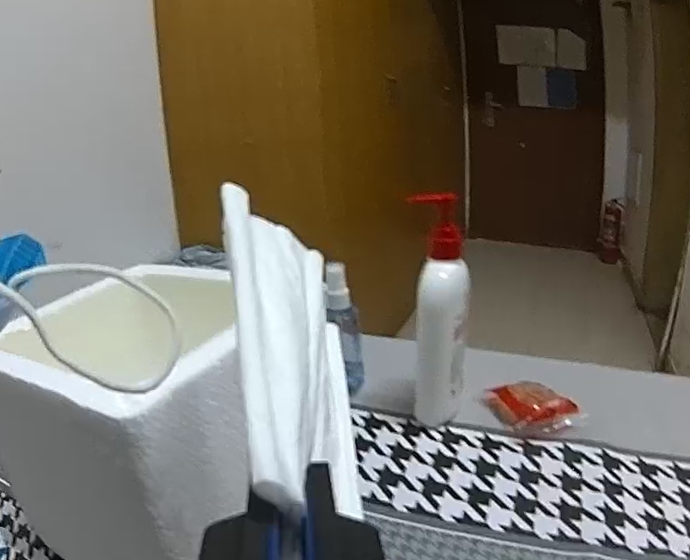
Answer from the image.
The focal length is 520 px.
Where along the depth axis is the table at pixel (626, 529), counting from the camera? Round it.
0.3 metres
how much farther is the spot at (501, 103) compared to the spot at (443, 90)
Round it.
0.6 metres
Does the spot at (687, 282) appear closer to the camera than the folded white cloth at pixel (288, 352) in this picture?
No
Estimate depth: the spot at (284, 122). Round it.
1.5 metres
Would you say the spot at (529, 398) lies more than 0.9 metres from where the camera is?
No
